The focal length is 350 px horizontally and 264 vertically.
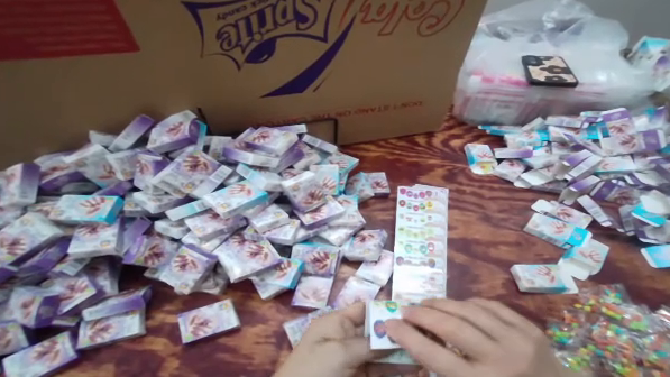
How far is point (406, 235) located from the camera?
18.87 inches

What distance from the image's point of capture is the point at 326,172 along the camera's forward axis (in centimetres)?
48.5

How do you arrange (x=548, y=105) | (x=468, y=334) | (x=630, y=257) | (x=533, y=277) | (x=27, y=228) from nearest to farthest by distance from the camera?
(x=468, y=334) < (x=27, y=228) < (x=533, y=277) < (x=630, y=257) < (x=548, y=105)

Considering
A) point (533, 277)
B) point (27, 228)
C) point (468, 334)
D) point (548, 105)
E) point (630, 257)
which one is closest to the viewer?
point (468, 334)

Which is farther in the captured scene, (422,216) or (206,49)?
(422,216)

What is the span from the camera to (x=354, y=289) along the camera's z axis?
430mm

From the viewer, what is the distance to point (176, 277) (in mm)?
405

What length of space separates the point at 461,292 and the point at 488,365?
244 millimetres

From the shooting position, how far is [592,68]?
59.7 cm

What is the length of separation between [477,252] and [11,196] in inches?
22.56

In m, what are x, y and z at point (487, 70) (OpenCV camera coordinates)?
(0.279, -0.286, 0.620)

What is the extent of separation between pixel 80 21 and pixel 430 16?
0.400 metres

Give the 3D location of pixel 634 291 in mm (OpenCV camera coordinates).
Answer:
(406, 184, 450)

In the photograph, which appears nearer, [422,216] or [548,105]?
[422,216]

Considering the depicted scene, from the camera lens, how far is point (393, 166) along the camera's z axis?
619mm

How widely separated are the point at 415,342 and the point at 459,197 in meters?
0.383

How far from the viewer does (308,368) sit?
0.812ft

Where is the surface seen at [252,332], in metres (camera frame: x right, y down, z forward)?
(-0.093, 0.219, 0.412)

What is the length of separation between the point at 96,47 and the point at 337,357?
45.7 centimetres

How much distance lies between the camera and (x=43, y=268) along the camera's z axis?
394 millimetres

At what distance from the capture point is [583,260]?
467 mm

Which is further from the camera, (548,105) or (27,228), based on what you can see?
(548,105)

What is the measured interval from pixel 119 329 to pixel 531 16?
3.350 feet
